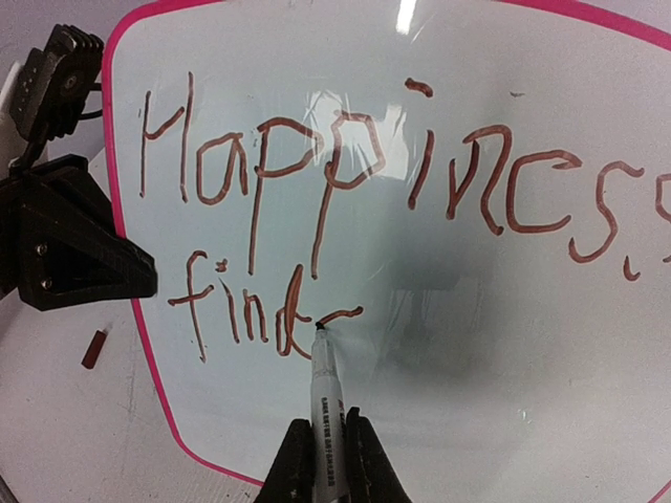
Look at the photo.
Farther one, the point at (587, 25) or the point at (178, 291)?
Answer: point at (178, 291)
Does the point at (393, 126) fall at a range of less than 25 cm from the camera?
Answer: Yes.
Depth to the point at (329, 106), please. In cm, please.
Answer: 11.7
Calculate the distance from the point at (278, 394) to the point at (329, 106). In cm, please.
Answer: 13.9
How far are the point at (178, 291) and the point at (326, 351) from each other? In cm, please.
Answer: 8.4
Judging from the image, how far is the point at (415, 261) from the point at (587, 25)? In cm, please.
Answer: 10.5
